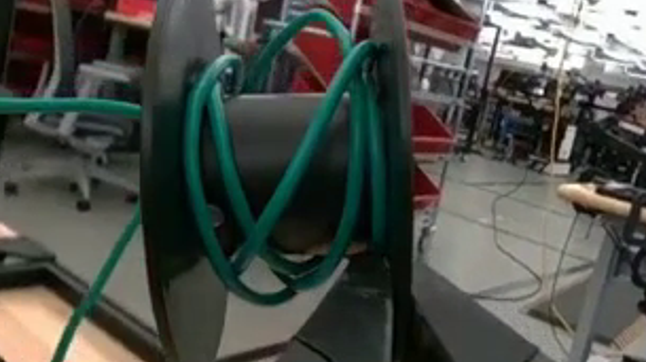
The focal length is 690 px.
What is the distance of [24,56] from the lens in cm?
438.5

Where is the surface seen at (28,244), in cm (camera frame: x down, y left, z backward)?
(6.5, 30.2, -70.3)

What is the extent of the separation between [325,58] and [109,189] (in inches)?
63.03

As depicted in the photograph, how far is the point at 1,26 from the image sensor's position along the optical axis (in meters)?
4.16

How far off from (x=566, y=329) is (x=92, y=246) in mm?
2197

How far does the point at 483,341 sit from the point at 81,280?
0.64m

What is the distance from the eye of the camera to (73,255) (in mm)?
2882

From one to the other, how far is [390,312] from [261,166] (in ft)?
0.15

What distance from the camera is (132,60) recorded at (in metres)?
3.99

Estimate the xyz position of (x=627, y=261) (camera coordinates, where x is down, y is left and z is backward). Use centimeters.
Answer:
(28.6, -108.7, -242.5)

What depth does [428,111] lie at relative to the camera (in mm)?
3789

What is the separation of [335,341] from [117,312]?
571 mm

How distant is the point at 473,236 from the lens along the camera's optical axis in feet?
14.71

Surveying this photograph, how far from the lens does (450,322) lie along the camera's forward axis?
0.08m

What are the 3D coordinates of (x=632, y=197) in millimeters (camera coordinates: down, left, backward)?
(55, -1007, -2212)

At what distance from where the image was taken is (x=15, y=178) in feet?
11.58

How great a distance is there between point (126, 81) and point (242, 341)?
70.77 inches

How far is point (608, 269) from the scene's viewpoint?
2.50m
